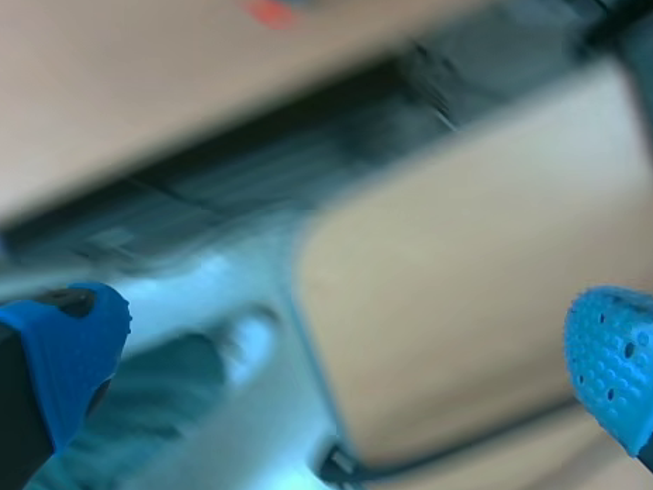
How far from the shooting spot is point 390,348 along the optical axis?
37.1cm

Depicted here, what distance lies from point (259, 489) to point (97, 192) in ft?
2.666

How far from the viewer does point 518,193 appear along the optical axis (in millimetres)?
354

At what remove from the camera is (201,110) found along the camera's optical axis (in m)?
0.396

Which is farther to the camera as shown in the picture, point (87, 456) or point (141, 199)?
point (87, 456)

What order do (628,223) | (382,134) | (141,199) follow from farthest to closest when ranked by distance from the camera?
(382,134) > (141,199) > (628,223)

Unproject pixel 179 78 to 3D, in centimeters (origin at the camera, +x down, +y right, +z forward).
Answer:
(-11.8, -10.4, 39.5)

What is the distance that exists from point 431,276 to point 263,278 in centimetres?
80.5

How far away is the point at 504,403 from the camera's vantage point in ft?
1.189

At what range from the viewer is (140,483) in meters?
1.177

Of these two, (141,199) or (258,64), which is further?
(141,199)

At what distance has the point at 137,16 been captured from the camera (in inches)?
15.52

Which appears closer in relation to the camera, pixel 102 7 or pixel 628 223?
pixel 628 223

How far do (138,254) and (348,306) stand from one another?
89.7 cm

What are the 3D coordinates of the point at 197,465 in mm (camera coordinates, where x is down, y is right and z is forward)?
(479, -280, 1156)

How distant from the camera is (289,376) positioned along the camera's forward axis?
1125 millimetres

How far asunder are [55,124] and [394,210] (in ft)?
0.847

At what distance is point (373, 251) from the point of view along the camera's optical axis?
368 millimetres

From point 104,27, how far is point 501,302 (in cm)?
33.4

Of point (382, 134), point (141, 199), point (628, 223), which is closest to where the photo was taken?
point (628, 223)

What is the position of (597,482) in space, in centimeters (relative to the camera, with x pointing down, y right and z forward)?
(15.6, 17.8, 36.0)

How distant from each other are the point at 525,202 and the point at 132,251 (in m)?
0.977

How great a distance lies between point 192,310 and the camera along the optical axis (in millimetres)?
1164
